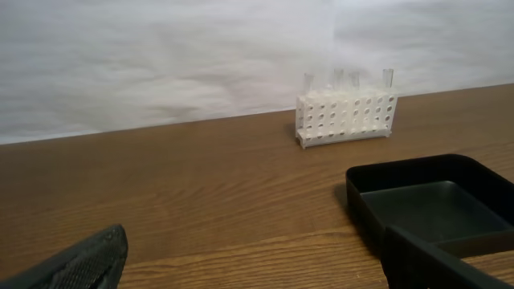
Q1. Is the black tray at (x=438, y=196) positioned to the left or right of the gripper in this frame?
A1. Right

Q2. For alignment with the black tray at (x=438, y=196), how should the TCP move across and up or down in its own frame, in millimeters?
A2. 244mm to the right, 149mm down

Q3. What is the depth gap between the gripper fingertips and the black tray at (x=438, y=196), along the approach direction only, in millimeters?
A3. 234mm

